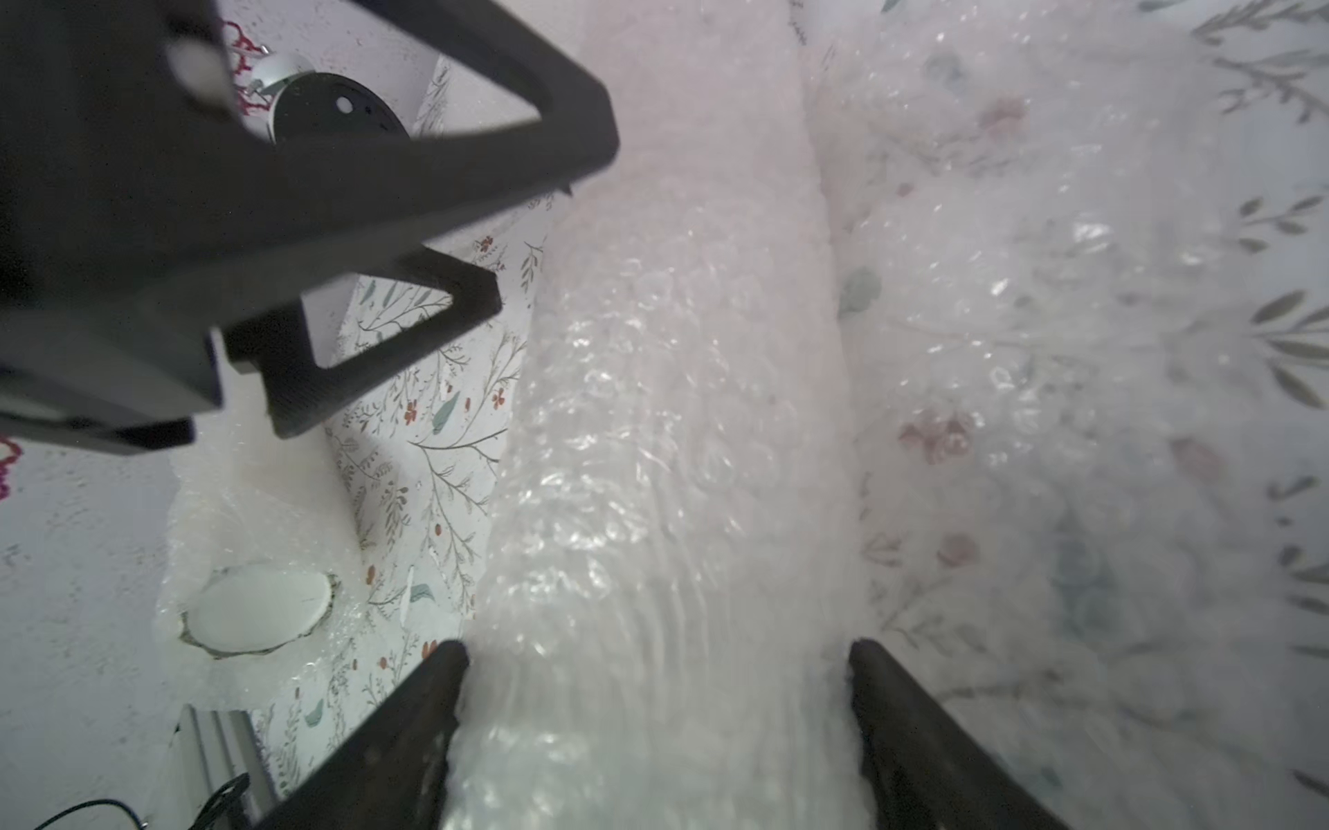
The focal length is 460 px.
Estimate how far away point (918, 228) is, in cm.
14.8
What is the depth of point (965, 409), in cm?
12.7
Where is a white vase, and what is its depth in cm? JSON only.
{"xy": [256, 612], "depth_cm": 28.0}
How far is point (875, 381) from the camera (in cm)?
14.3
